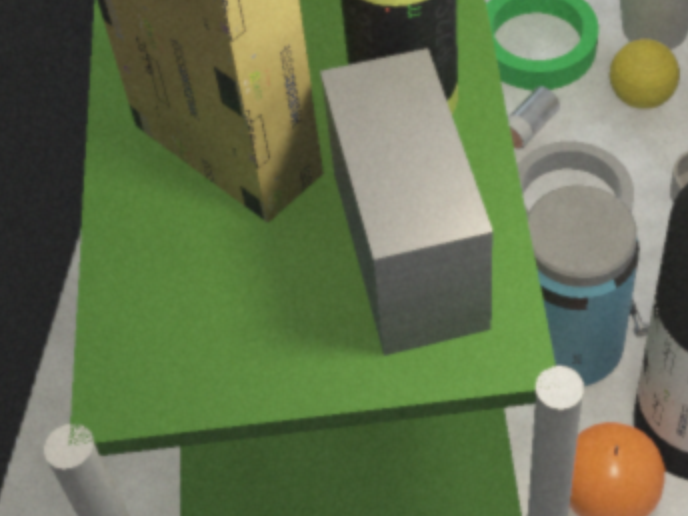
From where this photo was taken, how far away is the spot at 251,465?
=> 37.1 inches
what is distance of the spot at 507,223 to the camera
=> 26.7 inches
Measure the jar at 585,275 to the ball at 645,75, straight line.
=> 10.7 inches
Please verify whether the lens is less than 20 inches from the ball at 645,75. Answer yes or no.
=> no
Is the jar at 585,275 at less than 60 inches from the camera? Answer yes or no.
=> yes
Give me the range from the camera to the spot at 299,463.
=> 37.0 inches
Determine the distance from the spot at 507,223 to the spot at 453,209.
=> 3.8 inches
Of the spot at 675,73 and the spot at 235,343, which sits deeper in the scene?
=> the spot at 675,73
